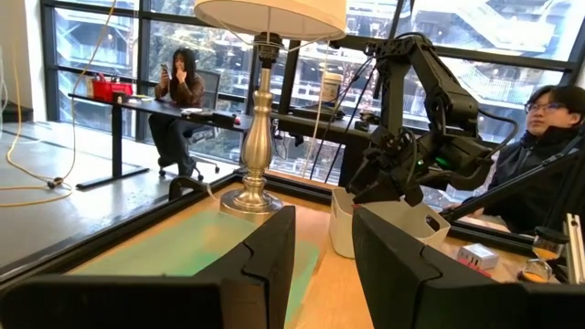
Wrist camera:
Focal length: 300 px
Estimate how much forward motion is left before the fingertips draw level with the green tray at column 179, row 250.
Roughly 0.257 m ahead of the tips.
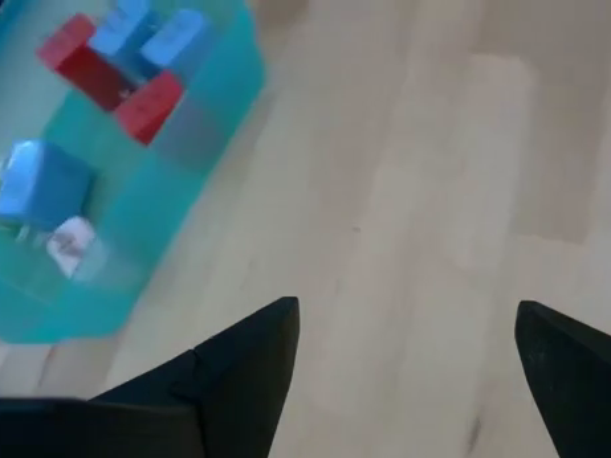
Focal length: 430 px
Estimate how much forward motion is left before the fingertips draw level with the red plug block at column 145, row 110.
Roughly 0.190 m ahead of the tips.
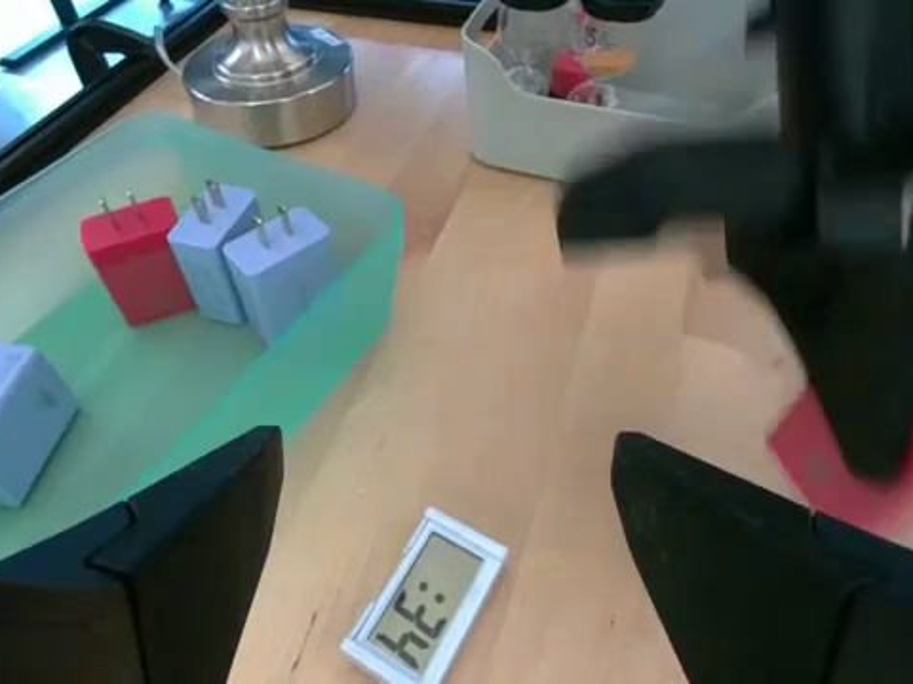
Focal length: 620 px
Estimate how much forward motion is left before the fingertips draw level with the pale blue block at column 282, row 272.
Roughly 0.182 m ahead of the tips.
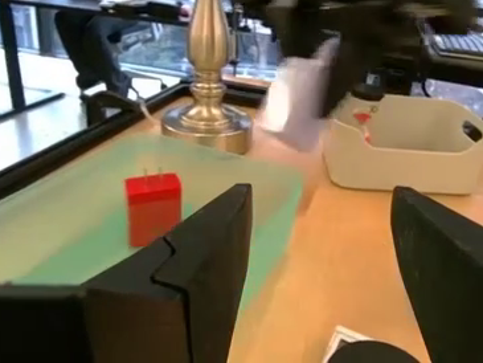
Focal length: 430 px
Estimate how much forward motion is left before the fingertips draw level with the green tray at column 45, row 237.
Roughly 0.214 m ahead of the tips.
